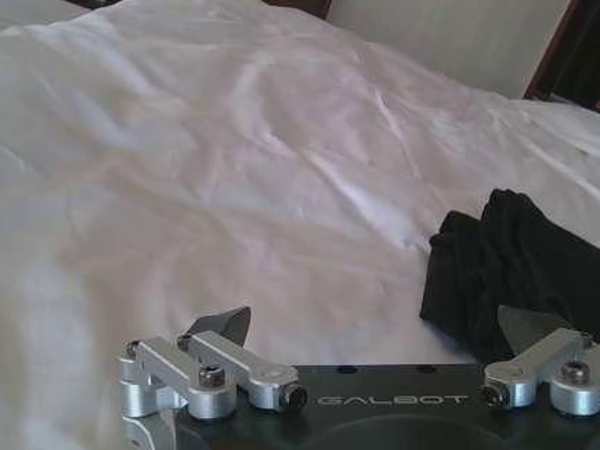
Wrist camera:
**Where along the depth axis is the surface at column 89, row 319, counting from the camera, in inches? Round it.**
~10in

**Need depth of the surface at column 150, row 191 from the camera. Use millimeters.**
~374mm

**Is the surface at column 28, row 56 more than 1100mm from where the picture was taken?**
No

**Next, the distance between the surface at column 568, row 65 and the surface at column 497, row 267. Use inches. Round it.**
~142in

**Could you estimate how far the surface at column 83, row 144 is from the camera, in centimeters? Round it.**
~38cm

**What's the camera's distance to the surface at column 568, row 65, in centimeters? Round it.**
~338cm

